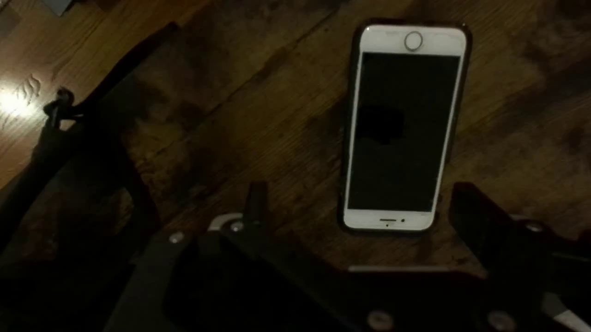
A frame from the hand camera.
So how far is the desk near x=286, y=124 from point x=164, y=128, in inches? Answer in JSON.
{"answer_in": 3.2}
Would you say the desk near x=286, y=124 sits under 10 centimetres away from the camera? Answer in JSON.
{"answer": false}
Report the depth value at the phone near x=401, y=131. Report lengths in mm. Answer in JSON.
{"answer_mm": 220}
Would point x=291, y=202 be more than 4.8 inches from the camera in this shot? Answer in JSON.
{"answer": true}
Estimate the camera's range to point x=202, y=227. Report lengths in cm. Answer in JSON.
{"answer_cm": 25.3}
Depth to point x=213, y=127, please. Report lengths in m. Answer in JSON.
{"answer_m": 0.228}
